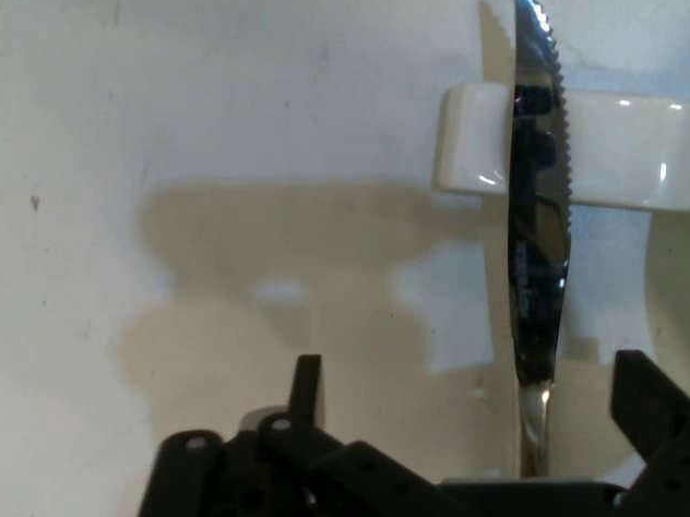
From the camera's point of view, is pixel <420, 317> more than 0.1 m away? yes
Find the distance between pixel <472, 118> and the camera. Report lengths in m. ~0.199 m
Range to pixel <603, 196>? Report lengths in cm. ~19.7 cm
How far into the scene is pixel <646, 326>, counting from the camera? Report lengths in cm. ~21.2 cm
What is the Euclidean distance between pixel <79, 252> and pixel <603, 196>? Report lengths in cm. ~16.9 cm
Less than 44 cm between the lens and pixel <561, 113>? yes
